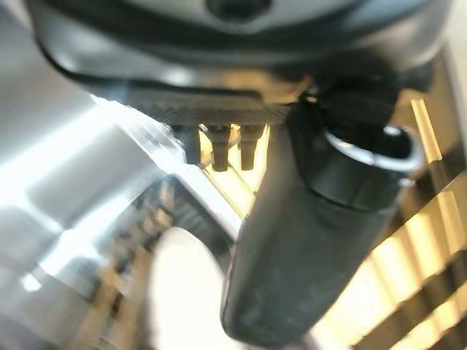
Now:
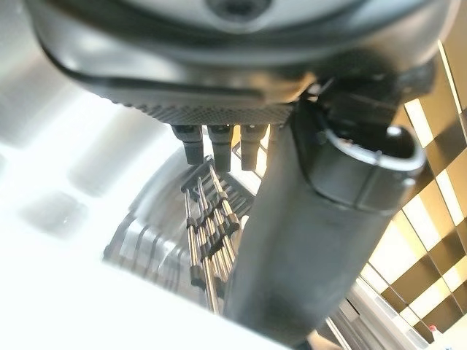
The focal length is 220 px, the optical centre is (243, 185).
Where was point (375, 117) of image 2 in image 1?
on the gripper
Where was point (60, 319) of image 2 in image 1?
out of view
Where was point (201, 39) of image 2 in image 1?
on the gripper
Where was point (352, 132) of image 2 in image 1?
on the gripper
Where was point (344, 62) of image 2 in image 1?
on the gripper
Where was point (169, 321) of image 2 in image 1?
out of view
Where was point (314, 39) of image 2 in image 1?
on the gripper
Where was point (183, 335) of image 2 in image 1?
out of view
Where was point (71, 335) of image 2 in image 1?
out of view
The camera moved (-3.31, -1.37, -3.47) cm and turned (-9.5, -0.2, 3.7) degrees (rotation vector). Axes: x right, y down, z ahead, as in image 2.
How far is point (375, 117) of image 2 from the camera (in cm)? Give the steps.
In image 1: it moves with the camera, so can't triangulate
Depth ≈ 5.6 cm
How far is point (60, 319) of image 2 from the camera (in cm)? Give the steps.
In image 1: out of view, so can't triangulate
Depth ≈ 10.6 cm
